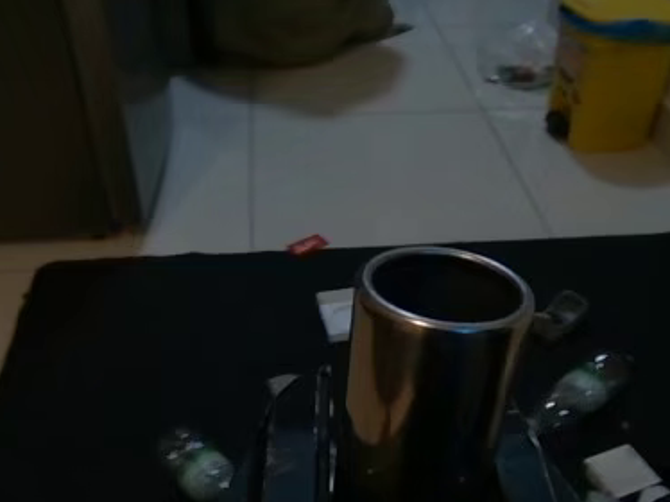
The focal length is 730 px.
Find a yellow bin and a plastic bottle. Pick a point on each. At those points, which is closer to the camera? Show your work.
Yellow bin: pixel (622, 34), depth: about 115.7 cm
Plastic bottle: pixel (593, 380), depth: about 82.3 cm
Comparison: 82.3 < 115.7
Closer: plastic bottle
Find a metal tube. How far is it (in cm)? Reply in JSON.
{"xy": [430, 386], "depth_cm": 7.1}
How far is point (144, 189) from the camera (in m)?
1.091
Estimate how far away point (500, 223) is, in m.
1.128
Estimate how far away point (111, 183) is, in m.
1.033
